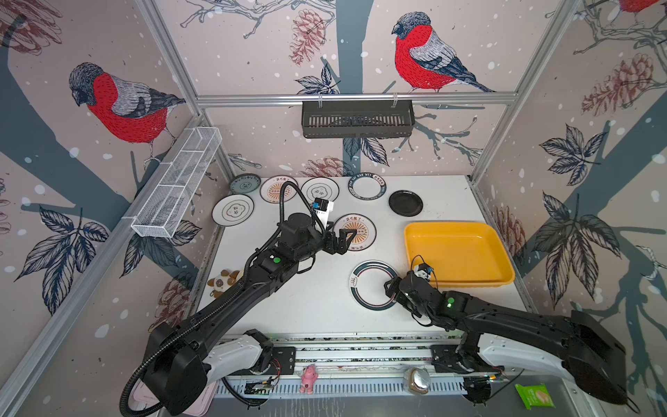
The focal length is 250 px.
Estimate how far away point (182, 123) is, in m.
0.920
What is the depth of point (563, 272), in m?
0.763
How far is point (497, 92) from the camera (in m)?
0.942
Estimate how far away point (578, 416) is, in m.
0.669
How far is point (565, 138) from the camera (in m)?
0.737
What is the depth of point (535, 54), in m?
0.834
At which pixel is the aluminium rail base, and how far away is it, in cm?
(345, 365), 73.4 cm
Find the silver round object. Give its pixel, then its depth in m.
(417, 380), 0.623 m
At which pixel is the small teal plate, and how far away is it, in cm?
(244, 183), 121.4 cm
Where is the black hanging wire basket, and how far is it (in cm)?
(342, 119), 107.3 cm
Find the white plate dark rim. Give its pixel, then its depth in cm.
(232, 209), 111.2 cm
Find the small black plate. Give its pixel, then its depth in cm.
(405, 203), 112.4 cm
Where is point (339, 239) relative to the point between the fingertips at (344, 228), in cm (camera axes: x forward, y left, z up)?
-9.7, 1.3, -1.9
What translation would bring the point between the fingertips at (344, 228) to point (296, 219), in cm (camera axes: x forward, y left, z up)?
-16.9, 11.4, 3.8
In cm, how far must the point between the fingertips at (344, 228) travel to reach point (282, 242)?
22.8
